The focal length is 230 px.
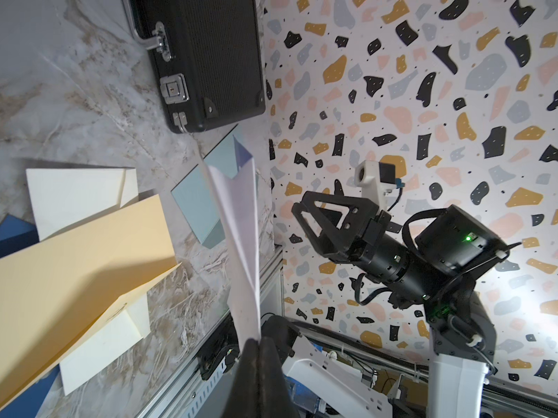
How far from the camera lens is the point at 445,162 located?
0.554 m

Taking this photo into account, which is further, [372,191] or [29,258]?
[372,191]

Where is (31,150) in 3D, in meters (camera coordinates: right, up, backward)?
(-0.221, 0.049, -0.193)

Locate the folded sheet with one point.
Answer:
(242,223)

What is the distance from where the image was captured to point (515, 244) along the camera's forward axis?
510mm

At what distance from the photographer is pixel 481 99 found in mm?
503

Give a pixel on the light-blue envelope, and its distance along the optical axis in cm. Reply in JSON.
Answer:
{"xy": [198, 203], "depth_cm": 39.1}

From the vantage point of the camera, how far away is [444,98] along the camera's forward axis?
52.0 cm

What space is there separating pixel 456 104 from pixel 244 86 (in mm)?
437

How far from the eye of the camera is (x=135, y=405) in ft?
1.011

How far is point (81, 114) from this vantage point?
226mm

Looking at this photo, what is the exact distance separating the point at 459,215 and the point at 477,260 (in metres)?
0.051

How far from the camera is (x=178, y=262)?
36.1 cm

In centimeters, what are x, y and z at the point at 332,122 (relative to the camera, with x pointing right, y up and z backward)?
(12.9, 20.0, -60.1)

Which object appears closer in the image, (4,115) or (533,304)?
(4,115)

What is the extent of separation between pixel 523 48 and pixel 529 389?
2.452 feet

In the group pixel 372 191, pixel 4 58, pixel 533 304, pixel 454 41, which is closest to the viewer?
pixel 4 58

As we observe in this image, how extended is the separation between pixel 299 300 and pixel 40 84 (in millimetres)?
780

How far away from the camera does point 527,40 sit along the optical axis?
0.460 meters
